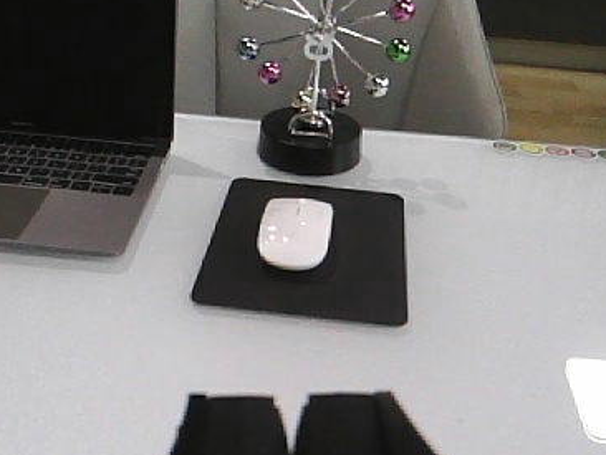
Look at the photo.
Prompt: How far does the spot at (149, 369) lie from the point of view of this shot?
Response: Estimated at 538 mm.

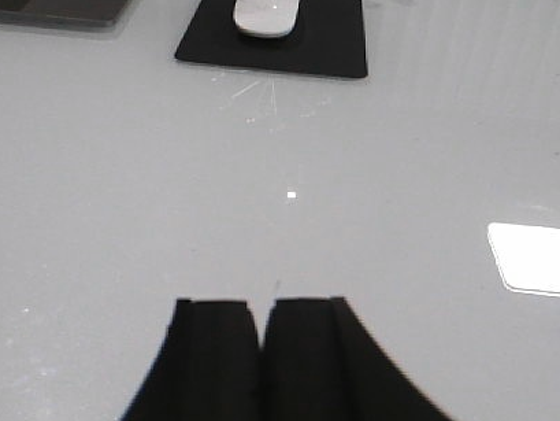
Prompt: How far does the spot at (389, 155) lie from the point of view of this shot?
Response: Estimated at 463 mm.

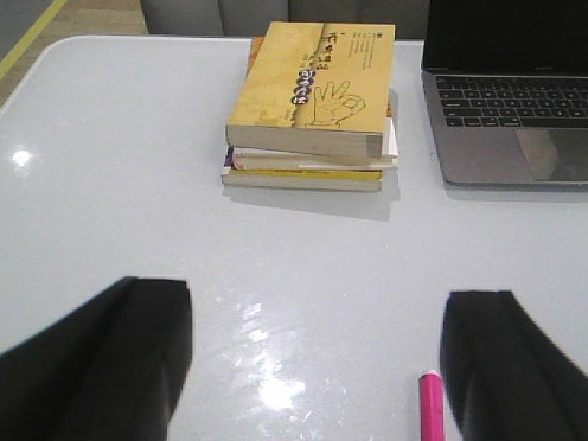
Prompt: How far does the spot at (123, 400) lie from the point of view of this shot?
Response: Estimated at 82 mm.

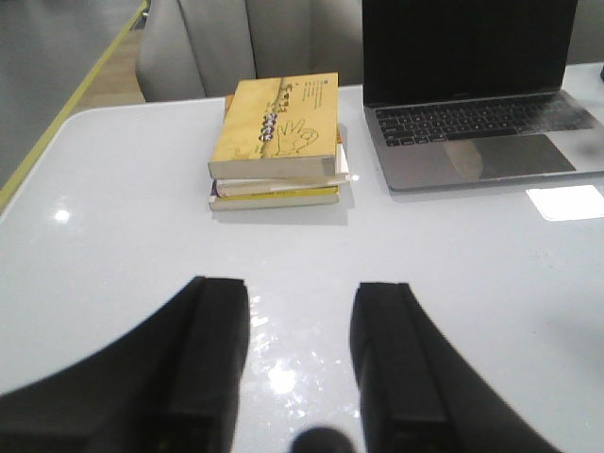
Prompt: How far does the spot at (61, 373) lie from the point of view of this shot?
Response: Estimated at 73 mm.

